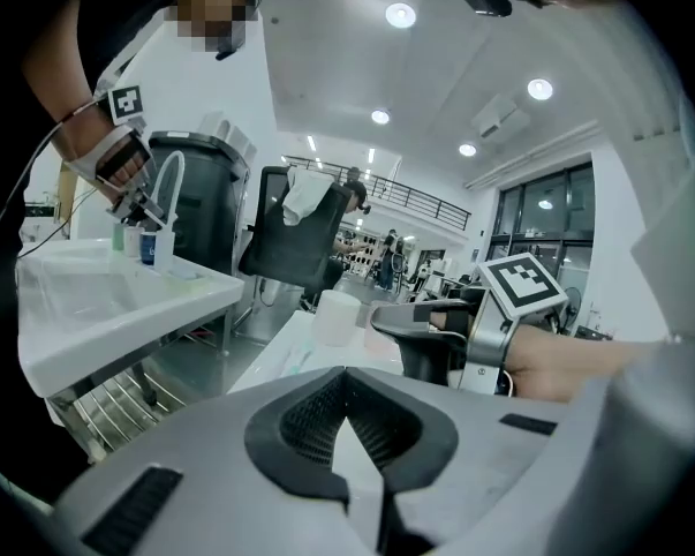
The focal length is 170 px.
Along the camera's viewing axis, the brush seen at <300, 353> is 26.9cm out.
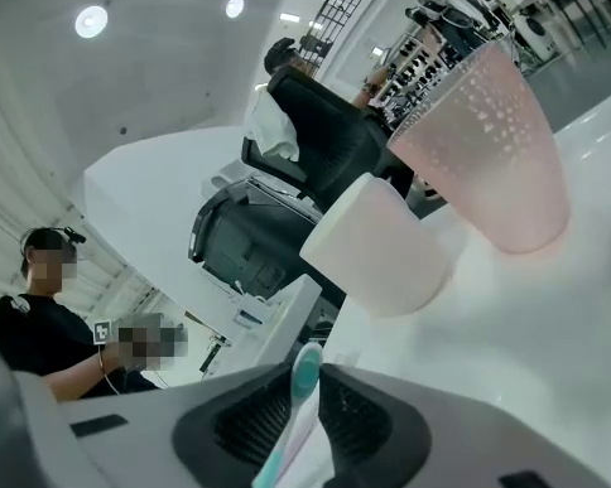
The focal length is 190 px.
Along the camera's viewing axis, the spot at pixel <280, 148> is 59.4cm out.
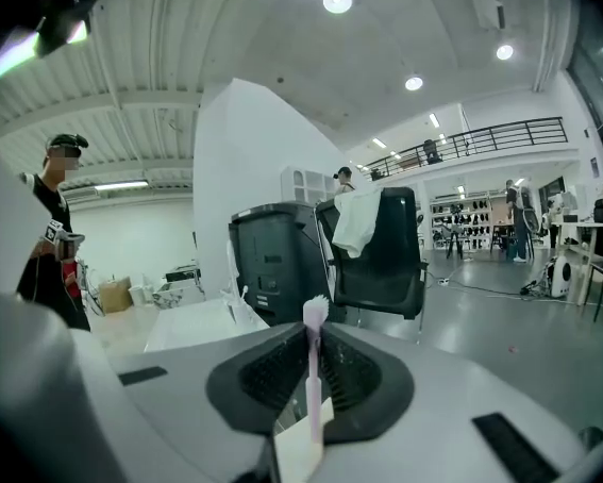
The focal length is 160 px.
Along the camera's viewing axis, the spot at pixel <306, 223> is 99.0cm out.
